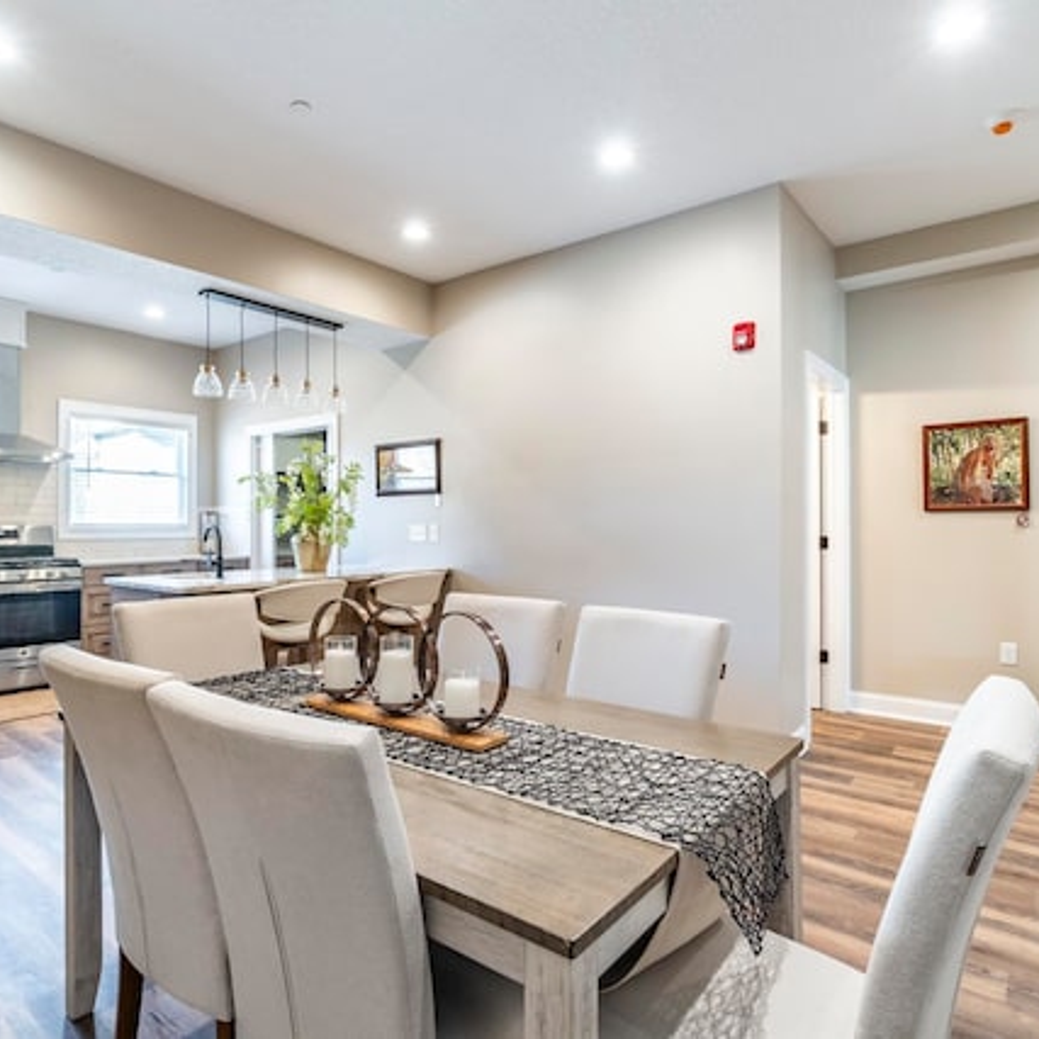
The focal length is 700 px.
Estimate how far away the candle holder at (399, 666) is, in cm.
168.0
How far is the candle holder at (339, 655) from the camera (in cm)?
180.2
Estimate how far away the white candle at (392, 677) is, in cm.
167.4
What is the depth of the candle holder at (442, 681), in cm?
155.6
